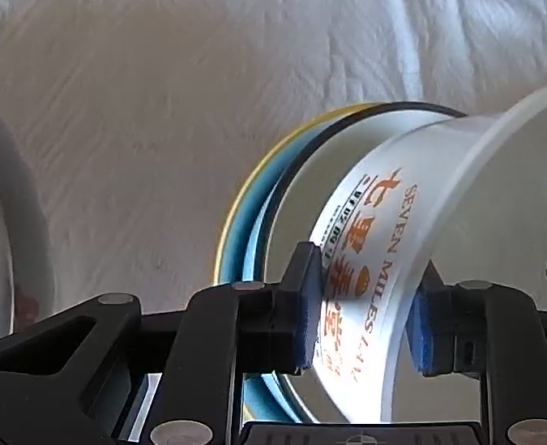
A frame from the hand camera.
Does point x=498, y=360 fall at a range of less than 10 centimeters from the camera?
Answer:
yes
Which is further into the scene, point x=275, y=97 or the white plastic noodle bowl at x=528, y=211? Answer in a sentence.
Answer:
Of point x=275, y=97 and the white plastic noodle bowl at x=528, y=211, the one sitting further away is point x=275, y=97.
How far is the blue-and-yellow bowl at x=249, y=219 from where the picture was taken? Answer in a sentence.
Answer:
Measured from the camera, the blue-and-yellow bowl at x=249, y=219 is 19.9 centimeters away.
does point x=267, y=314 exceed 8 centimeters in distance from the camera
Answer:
yes
